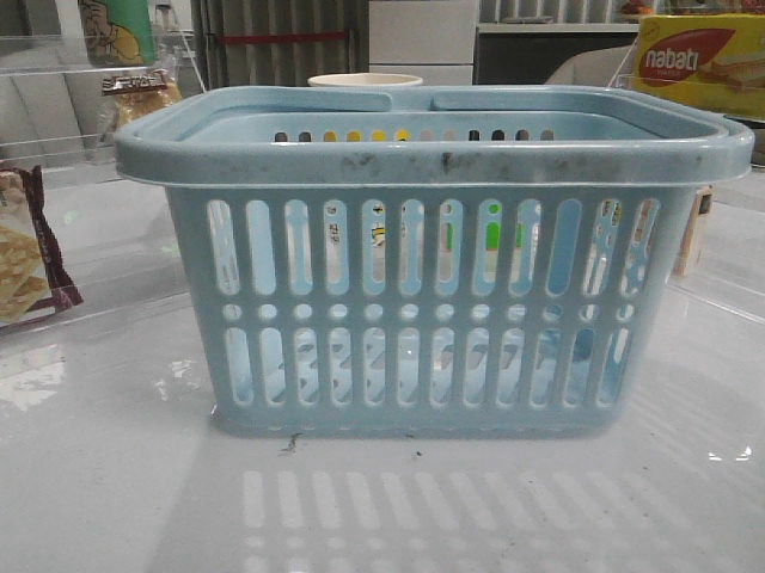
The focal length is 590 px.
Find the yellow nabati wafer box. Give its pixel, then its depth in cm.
(715, 62), 58.1 cm
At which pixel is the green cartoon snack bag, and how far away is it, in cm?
(116, 32), 58.9 cm
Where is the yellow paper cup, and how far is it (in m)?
(355, 80), 0.681 m
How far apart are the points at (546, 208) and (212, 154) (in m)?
0.158
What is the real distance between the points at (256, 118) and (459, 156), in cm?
25.3
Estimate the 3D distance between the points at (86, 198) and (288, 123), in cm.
50.9
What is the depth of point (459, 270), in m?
0.301
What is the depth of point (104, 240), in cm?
67.9
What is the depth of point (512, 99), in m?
0.458
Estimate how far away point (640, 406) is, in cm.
38.5
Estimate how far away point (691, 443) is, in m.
0.352
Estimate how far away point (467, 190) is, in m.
0.283
